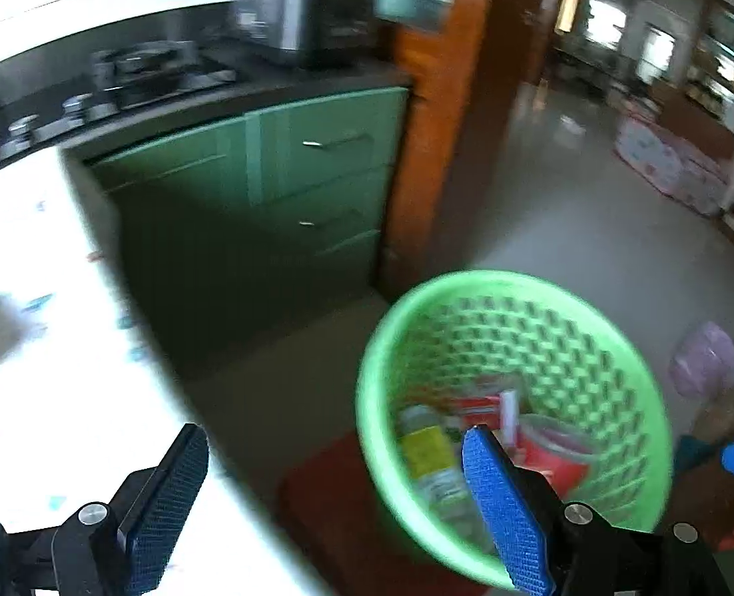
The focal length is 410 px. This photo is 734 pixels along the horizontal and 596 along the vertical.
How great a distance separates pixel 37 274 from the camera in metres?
0.270

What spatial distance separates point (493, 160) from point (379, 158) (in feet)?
1.170

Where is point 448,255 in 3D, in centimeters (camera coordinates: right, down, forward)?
(26.4, -13.9, 130.8)

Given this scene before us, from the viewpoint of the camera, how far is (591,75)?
4312 mm

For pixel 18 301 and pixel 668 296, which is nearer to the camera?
pixel 18 301

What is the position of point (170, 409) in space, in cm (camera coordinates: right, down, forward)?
(-11.5, 6.5, 21.6)

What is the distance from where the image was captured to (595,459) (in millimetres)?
339

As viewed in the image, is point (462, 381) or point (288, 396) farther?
point (288, 396)

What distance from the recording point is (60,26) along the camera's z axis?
0.623 meters

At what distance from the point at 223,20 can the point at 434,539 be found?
4.081 feet

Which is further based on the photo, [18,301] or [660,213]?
[660,213]

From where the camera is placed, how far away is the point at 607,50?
3.933 metres

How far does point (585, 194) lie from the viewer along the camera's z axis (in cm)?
231.4

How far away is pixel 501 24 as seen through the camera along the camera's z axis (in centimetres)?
73.2

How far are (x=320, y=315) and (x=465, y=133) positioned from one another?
26.74 inches

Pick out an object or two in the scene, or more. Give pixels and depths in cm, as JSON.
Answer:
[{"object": "white patterned tablecloth", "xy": [0, 305], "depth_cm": 24.0}]

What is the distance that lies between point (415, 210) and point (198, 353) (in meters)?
0.685

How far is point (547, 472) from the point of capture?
1.026 feet
